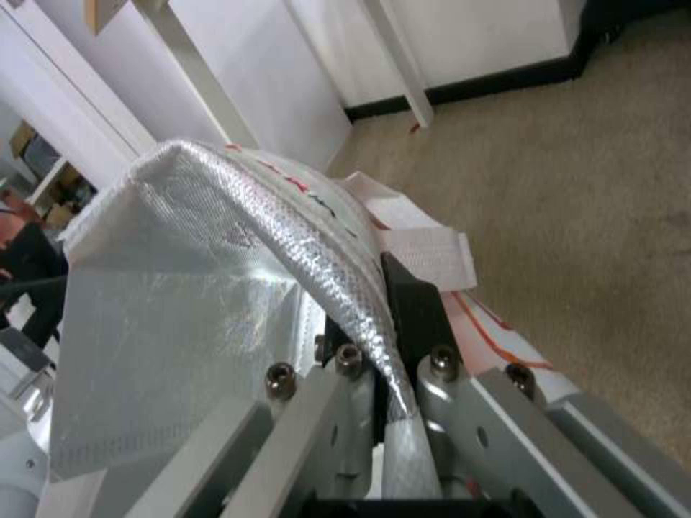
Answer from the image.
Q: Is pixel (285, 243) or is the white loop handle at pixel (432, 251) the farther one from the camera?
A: It's the white loop handle at pixel (432, 251).
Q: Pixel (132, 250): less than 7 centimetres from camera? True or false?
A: false
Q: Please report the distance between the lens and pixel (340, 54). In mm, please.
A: The camera is 1305 millimetres from pixel (340, 54).
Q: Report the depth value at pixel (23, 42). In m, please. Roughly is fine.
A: Roughly 0.81 metres from the viewpoint.
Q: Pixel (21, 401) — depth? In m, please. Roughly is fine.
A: 0.29 metres.
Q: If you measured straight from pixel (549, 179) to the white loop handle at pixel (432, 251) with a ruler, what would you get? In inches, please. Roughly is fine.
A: Around 28 inches.
